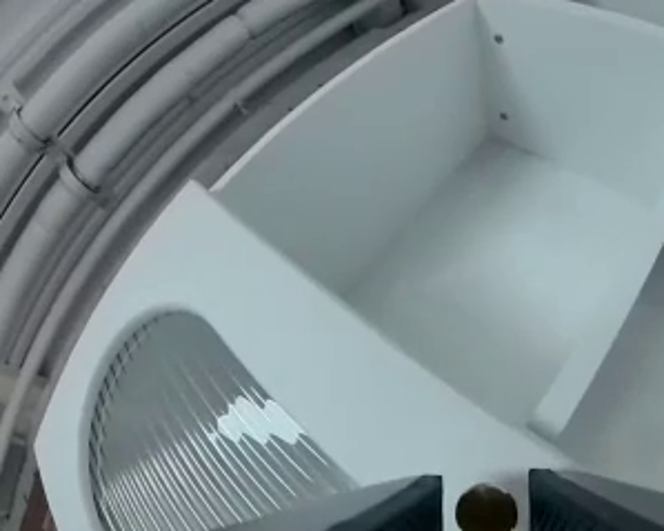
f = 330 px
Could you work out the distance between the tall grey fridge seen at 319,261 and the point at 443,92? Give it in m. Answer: I can't find the tall grey fridge in this picture.
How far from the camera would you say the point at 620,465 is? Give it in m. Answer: about 0.217 m
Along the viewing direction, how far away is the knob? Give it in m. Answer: about 0.083 m
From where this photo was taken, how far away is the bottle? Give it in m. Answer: There isn't a bottle in this view.
